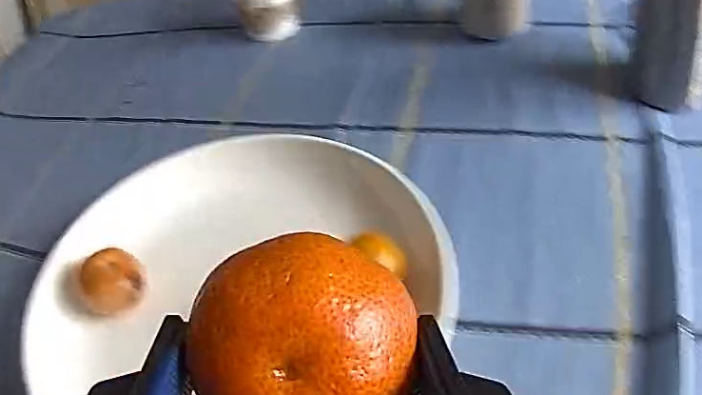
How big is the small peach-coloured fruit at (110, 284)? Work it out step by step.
True size ≈ 4.1 cm
Edges: (94, 252), (125, 313)
Size in pixels = √((125 - 94)² + (313 - 252)²) = 68 px
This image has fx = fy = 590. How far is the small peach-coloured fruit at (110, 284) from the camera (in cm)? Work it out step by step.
Depth = focal length · true size / size in pixels = 590 · 4.1 / 68 = 35.6 cm
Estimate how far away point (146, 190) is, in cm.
40.5
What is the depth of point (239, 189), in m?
0.408
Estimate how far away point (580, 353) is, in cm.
28.1
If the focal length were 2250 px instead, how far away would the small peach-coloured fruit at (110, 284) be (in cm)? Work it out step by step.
Depth = focal length · true size / size in pixels = 2250 · 4.1 / 68 = 135.7 cm
